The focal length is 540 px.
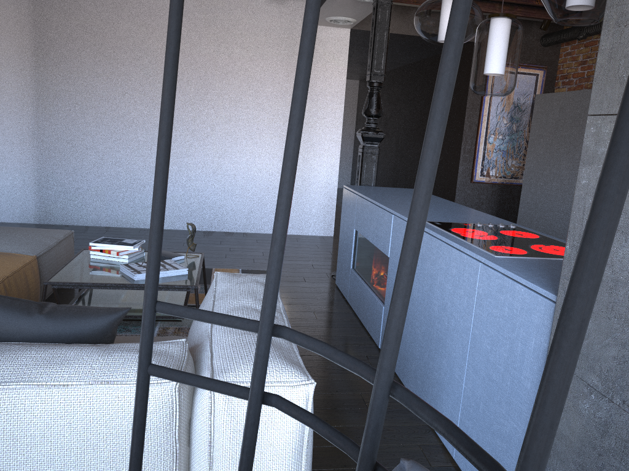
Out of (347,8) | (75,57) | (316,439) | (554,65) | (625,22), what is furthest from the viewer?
(554,65)

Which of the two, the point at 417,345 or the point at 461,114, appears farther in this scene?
the point at 461,114

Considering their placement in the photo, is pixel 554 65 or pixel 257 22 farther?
pixel 554 65

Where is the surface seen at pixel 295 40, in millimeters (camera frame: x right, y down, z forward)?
(-211, -2236, 6133)

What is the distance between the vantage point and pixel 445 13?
8.97ft

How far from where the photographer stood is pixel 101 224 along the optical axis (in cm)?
622

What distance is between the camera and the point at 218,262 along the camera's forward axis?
501 centimetres

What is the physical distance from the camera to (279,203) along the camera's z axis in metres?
0.43

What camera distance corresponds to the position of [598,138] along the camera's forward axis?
1376 mm

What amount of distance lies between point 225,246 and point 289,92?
1945 mm

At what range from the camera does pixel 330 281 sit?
183 inches

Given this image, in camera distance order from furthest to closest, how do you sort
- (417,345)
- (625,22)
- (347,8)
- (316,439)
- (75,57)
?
1. (75,57)
2. (347,8)
3. (417,345)
4. (316,439)
5. (625,22)

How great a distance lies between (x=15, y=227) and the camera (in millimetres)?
3996

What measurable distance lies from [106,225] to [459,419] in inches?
202

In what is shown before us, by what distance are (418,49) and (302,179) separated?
2524 millimetres

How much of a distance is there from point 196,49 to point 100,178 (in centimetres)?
179

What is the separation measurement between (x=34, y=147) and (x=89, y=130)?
62 cm

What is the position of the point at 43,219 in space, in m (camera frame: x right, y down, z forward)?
(-3.04, -0.22, 6.11)

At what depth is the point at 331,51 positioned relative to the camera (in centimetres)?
621

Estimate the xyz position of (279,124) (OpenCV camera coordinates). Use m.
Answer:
(-0.40, -1.33, 6.29)

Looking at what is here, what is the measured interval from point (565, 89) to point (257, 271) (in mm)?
4421

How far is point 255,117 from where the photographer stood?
624 centimetres

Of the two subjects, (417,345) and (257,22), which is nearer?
(417,345)
